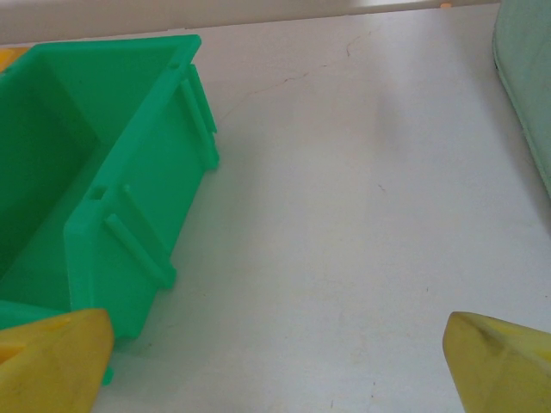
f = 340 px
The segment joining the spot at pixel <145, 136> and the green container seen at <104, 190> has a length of 0.036 metres.
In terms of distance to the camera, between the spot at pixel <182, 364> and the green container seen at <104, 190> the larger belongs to the spot at pixel <182, 364>.
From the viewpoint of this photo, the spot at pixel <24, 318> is 0.139 metres away.
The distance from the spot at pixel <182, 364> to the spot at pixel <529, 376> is 0.141 metres.
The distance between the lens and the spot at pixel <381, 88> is 0.273 metres.
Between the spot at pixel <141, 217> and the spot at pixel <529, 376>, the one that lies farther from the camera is the spot at pixel <141, 217>.
